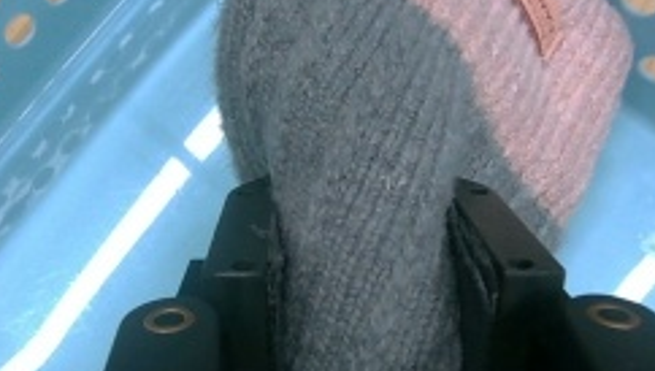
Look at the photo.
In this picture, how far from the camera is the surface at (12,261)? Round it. about 0.16 m
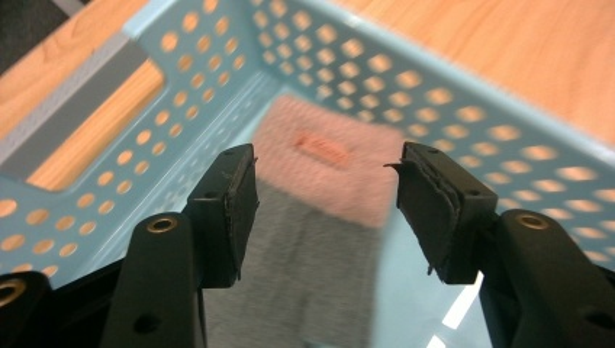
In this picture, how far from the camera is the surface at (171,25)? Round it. about 0.15 m
